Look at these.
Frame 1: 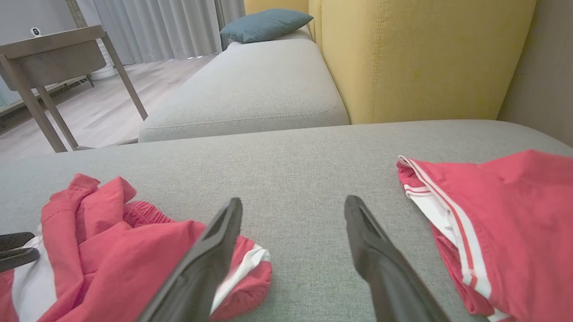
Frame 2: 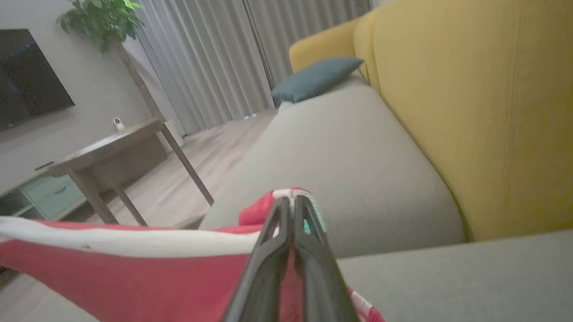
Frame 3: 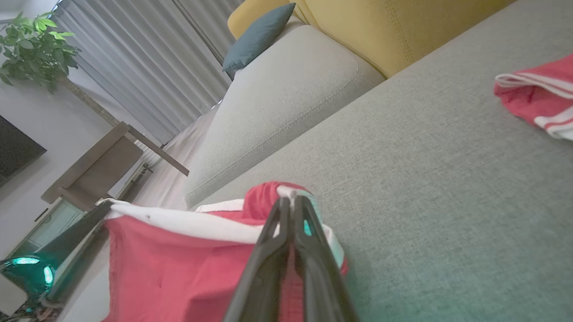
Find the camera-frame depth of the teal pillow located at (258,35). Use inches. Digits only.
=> 61.1
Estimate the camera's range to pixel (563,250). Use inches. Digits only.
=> 4.0
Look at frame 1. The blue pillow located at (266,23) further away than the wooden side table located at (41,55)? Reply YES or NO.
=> YES
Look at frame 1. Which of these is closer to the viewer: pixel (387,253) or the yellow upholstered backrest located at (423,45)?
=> pixel (387,253)
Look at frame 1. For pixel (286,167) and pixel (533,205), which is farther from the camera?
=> pixel (286,167)
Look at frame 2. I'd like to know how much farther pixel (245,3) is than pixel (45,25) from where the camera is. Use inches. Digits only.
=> 32.1
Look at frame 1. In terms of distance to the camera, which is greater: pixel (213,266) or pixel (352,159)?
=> pixel (352,159)
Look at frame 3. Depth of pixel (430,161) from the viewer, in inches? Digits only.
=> 7.0
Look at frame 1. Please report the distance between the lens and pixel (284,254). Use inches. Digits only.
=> 8.7
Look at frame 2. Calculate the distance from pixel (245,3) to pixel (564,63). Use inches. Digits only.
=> 143.3
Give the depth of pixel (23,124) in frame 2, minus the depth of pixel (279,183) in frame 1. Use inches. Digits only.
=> 70.4
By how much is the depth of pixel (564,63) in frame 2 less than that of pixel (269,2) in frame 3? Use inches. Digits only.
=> 86.9
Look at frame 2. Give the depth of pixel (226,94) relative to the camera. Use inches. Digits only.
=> 150.1
